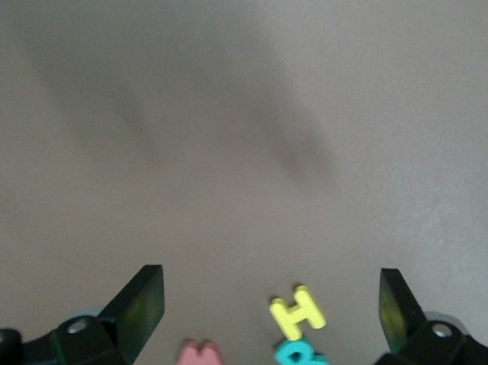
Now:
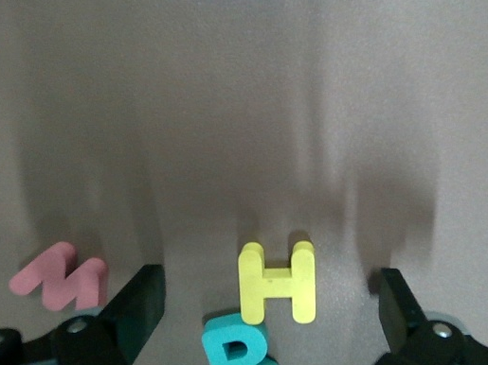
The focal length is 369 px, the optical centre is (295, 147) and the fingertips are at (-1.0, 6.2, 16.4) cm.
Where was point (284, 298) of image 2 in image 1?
[303, 320]
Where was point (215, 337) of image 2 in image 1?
[282, 354]
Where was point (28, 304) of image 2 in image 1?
out of view
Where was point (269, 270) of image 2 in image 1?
[290, 309]
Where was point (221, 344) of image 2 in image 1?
[287, 357]
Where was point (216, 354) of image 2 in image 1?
[287, 362]
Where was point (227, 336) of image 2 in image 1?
[288, 351]
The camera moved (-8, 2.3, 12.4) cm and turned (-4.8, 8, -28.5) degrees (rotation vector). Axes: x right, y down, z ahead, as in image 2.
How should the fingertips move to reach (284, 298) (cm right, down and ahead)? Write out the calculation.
Match in image 1: (303, 320)
Lens distortion: small
Corrected for the turn = (303, 320) rotated by (4.8, -8, 28.5) degrees = (178, 259)
Parallax in x = 178 - 284 = -106 px
Pixels from centre = 178 - 295 = -117 px
Depth = (focal length × move right - pixels from centre × move ahead) / parallax = (369 × (-8) - (-117) × 12.4) / (-106) = (-2952 - (-1450.8)) / (-106) = -1501.2 / (-106) = 14.2 cm
Right of the camera = (x - centre x) × depth / focal length = (284 - 295) × 14.2 / 369 = -0.4 cm
Down from the camera = (y - centre y) × depth / focal length = (298 - 147) × 14.2 / 369 = 5.8 cm
Offset = (right, down, depth) - fingertips = (-0.4, 5.8, 14.2) - (-1.0, 6.2, 16.4) = (0.6, -0.4, -2.2) cm
Would the fingertips close on that exact spot? yes
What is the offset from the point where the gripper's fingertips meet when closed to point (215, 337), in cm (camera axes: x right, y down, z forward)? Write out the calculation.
Match in image 1: (282, 354)
Lens distortion: small
Corrected for the turn = (282, 354) rotated by (4.8, -8, 28.5) degrees = (144, 279)
Parallax in x = 144 - 215 = -71 px
Pixels from centre = 144 - 295 = -151 px
Depth = (focal length × move right - pixels from centre × move ahead) / parallax = (369 × (-8) - (-151) × 12.4) / (-71) = (-2952 - (-1872.4)) / (-71) = -1079.6 / (-71) = 15.2 cm
Right of the camera = (x - centre x) × depth / focal length = (215 - 295) × 15.2 / 369 = -3.3 cm
Down from the camera = (y - centre y) × depth / focal length = (337 - 147) × 15.2 / 369 = 7.8 cm
Offset = (right, down, depth) - fingertips = (-3.3, 7.8, 15.2) - (-1.0, 6.2, 16.4) = (-2.3, 1.6, -1.2) cm
Would the fingertips close on that exact spot? maybe
